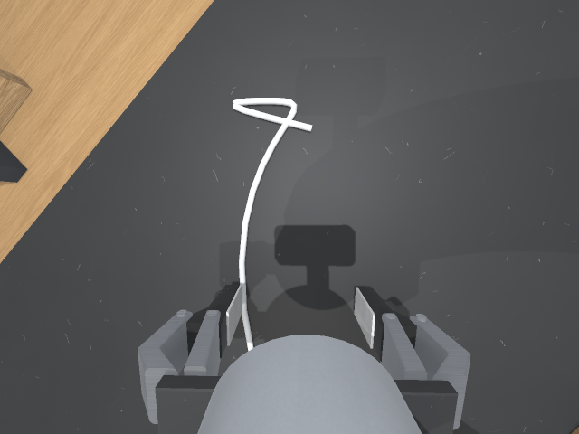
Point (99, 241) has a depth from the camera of 17.6 centimetres.
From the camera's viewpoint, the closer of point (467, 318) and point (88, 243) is point (467, 318).
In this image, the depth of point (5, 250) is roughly 101.2 centimetres.
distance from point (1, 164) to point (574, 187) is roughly 152.4 centimetres
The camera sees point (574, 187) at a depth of 13.9 centimetres.
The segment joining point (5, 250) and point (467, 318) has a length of 162.0 centimetres.
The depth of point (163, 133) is 16.6 centimetres.
